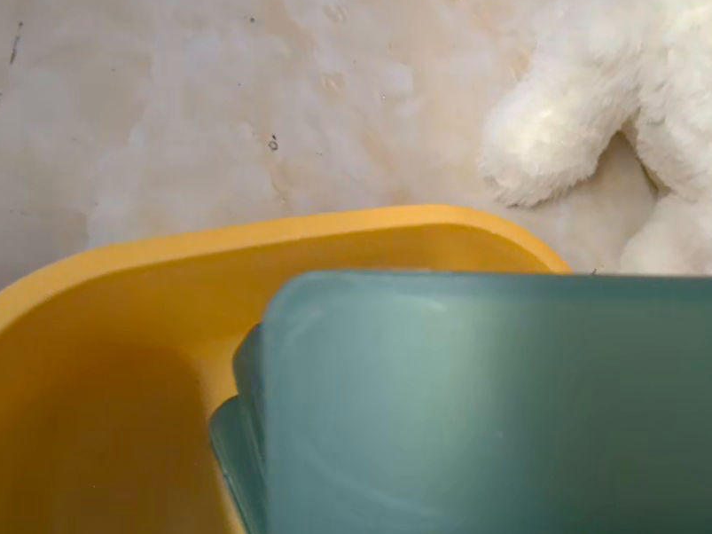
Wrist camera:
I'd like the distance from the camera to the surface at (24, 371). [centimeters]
Approximately 15.2 centimeters.
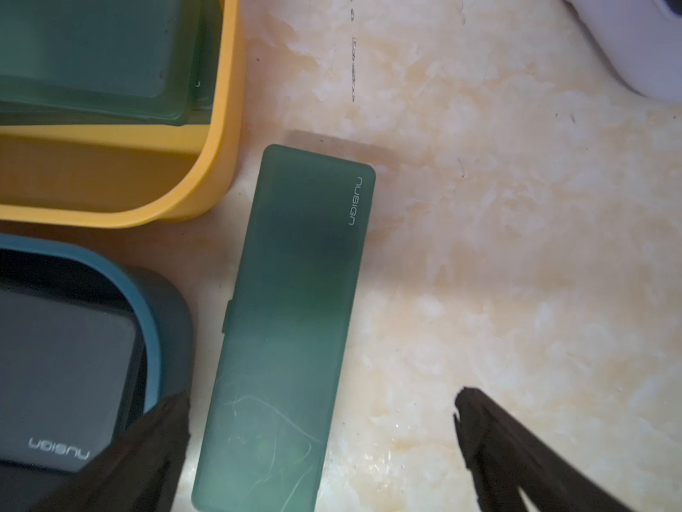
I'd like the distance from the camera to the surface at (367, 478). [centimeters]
Approximately 18.9 centimeters.
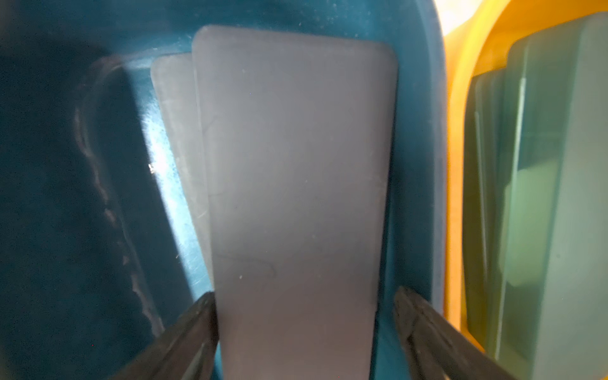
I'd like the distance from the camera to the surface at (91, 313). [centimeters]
Approximately 10.5 centimeters.
